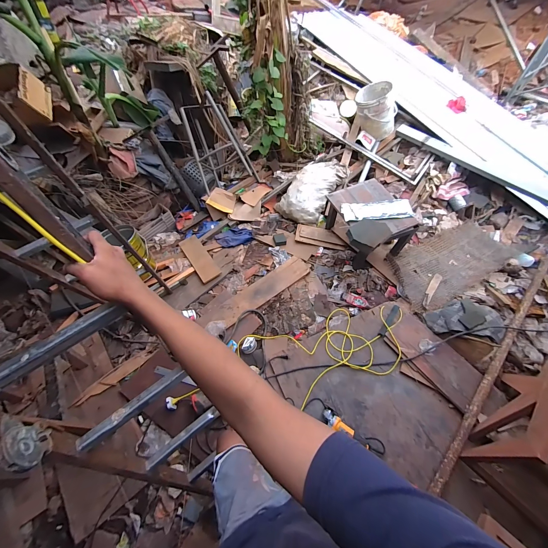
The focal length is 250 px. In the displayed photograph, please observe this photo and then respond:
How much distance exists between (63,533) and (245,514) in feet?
4.173

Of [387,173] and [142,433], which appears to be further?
[387,173]

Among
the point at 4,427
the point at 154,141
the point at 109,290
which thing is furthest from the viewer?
the point at 154,141

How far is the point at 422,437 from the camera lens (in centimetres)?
131.8

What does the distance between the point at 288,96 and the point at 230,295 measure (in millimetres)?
1578

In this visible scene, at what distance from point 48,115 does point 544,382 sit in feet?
11.074

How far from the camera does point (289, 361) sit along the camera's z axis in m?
1.548

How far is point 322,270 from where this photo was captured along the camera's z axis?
6.316 feet

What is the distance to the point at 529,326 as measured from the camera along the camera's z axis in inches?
63.82

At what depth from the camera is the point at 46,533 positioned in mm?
1175

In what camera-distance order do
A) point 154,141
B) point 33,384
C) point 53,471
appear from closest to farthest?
1. point 53,471
2. point 33,384
3. point 154,141

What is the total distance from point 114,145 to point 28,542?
7.327 ft

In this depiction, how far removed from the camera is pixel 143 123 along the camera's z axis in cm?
209.9

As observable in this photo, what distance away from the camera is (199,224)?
7.343ft

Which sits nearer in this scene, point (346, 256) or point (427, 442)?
point (427, 442)

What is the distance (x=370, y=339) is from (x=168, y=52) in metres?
2.689

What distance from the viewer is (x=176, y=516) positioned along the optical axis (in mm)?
1200

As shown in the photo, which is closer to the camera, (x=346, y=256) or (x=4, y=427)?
(x=4, y=427)

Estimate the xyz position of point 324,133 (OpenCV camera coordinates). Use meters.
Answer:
(0.478, -1.321, 2.387)

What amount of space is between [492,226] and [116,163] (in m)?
3.004

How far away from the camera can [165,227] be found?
214.2 cm

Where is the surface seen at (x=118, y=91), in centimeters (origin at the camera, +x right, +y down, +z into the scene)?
(-115.8, -135.9, 188.4)

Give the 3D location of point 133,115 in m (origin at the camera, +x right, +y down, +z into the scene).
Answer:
(-1.125, -1.267, 2.026)
